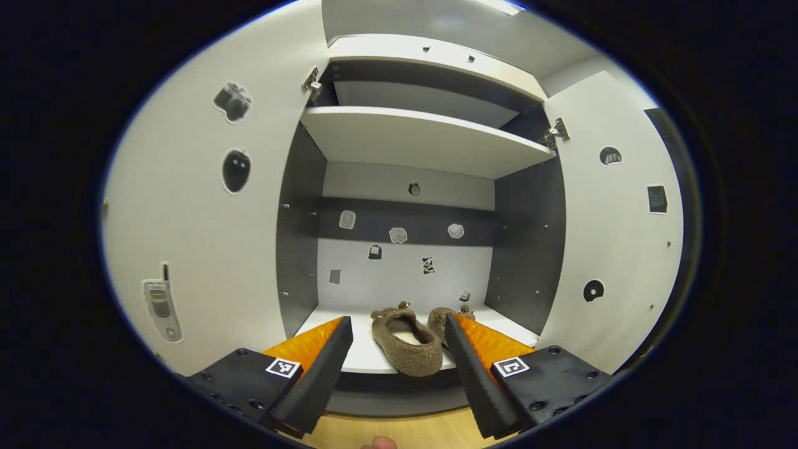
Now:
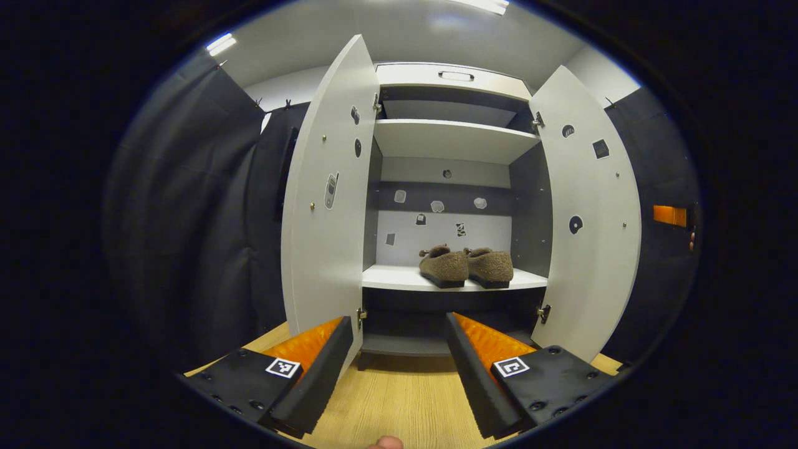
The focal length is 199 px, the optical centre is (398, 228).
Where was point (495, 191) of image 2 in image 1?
[476, 214]
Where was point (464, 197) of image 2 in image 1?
[435, 222]
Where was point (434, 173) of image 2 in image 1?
[397, 187]
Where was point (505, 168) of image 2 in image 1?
[491, 184]
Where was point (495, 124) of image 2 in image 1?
[491, 124]
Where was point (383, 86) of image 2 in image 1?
[336, 59]
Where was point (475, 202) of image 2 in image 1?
[450, 230]
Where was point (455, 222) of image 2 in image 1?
[421, 256]
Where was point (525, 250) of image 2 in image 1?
[510, 292]
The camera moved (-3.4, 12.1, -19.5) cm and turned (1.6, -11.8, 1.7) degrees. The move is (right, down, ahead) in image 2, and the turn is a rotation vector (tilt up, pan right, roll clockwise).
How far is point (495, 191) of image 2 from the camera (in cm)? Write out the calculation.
Same point in image 1: (476, 214)
Lens distortion: too large to triangulate
Depth by eye ≈ 68.5 cm
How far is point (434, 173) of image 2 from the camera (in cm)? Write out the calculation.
Same point in image 1: (397, 187)
Lens distortion: too large to triangulate
Depth by eye ≈ 70.3 cm
